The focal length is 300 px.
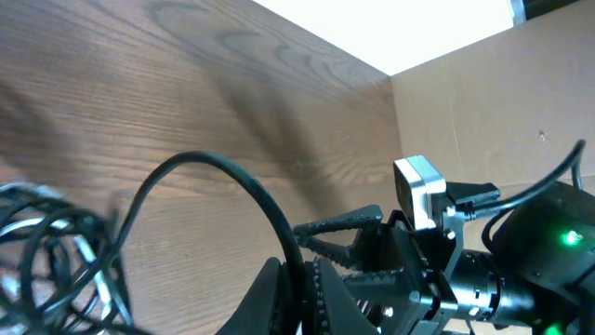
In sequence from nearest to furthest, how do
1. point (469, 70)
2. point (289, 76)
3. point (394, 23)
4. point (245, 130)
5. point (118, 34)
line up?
1. point (118, 34)
2. point (245, 130)
3. point (289, 76)
4. point (394, 23)
5. point (469, 70)

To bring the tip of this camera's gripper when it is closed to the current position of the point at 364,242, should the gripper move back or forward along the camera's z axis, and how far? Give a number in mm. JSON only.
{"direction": "forward", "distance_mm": 166}

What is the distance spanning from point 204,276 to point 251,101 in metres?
0.282

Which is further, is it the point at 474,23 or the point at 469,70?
the point at 469,70

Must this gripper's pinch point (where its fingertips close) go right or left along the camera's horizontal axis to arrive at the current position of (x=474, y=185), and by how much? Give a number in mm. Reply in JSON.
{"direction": "right", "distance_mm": 121}

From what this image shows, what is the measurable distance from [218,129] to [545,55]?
82.5 centimetres

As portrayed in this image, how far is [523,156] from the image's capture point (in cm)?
77.3

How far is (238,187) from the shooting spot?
1.503 ft

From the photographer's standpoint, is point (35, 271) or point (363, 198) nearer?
point (35, 271)

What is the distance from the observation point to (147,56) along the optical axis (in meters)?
0.383

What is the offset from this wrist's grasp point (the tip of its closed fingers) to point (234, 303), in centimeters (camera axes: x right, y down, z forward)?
(-9.0, 15.6, 32.4)

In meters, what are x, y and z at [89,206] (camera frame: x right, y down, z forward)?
(-0.217, 0.039, 0.309)

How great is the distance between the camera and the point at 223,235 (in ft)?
1.392

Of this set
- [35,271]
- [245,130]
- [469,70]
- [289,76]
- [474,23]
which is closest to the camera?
[35,271]

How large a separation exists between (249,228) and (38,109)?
288mm

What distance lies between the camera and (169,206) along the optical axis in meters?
0.374

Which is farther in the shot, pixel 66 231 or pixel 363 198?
pixel 363 198

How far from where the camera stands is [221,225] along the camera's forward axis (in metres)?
0.425

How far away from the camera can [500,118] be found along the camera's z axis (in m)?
0.807

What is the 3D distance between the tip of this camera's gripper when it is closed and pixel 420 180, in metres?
0.134

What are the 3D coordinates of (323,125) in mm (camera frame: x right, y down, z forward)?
(51, -93, 660)

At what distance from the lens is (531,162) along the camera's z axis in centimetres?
76.3

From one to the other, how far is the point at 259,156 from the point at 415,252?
32.8 cm

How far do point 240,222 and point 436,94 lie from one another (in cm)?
75.2

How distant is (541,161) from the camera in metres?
0.751

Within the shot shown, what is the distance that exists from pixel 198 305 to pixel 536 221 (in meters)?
0.366

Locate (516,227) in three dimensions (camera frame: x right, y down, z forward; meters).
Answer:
(0.161, 0.044, 0.222)
